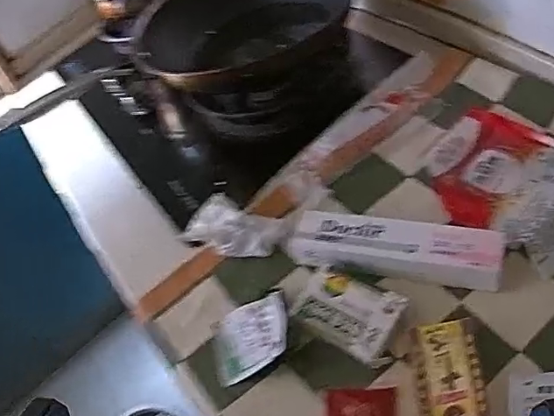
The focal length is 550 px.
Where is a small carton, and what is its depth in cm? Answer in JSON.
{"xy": [348, 314], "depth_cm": 40.5}
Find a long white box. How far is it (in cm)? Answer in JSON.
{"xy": [396, 249], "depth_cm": 40.6}
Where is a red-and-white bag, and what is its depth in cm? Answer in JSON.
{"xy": [497, 170], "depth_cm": 43.6}
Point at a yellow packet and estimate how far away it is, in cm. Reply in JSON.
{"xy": [453, 398], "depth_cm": 33.9}
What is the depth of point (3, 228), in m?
1.172
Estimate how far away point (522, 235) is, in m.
0.377
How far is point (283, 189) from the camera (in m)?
0.520
